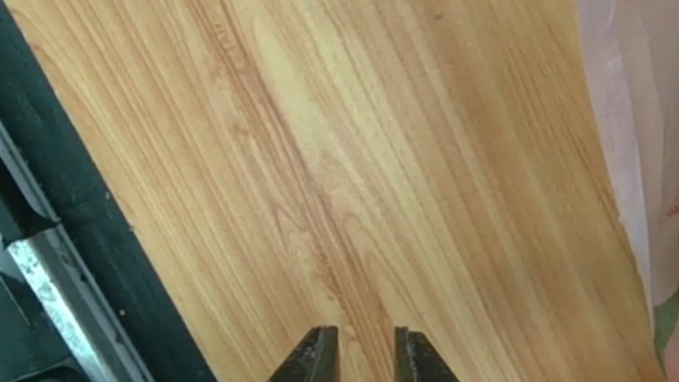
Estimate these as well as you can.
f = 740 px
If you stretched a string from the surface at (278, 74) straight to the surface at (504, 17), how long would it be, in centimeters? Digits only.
7.0

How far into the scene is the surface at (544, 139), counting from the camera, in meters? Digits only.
0.222

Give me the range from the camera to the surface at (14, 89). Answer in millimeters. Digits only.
259

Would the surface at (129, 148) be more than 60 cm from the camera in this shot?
No

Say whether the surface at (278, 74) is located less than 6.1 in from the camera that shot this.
No

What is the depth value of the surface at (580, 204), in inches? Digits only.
8.9

